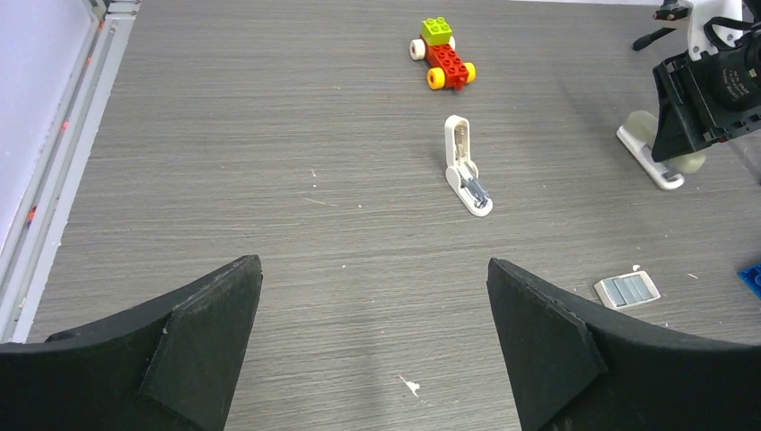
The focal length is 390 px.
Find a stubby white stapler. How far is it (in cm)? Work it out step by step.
Location: (463, 181)
Edge pixels: (448, 117), (477, 215)
Span in the image = √((477 − 448)² + (215 − 117)²) = 102 px
True span ≈ 11.1 cm
Distance = focal length × true span / span in the image = 390 × 11.1 / 102 = 42.4 cm
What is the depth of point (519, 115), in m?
0.521
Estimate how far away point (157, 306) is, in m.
0.093
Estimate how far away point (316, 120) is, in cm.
47.9
